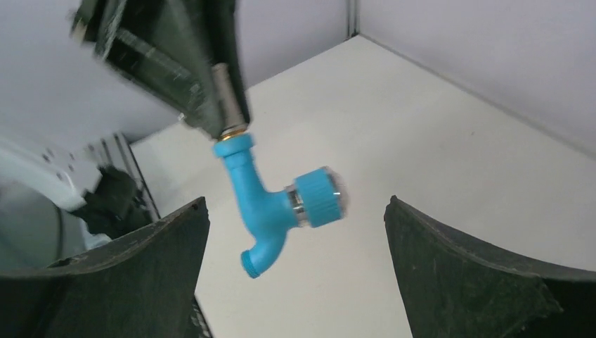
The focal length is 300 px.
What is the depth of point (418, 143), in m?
0.621
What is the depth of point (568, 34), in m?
0.513
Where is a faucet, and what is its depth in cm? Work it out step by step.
Position in the image: (262, 204)
Edge pixels: (239, 208), (339, 184)
Apparent size = √((339 − 239)² + (208 − 184)²) = 103 px
Real size ≈ 6.8 cm
Distance = focal length × real size ÷ apparent size = 300 × 6.8 ÷ 103 = 19.8 cm
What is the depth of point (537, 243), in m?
0.465
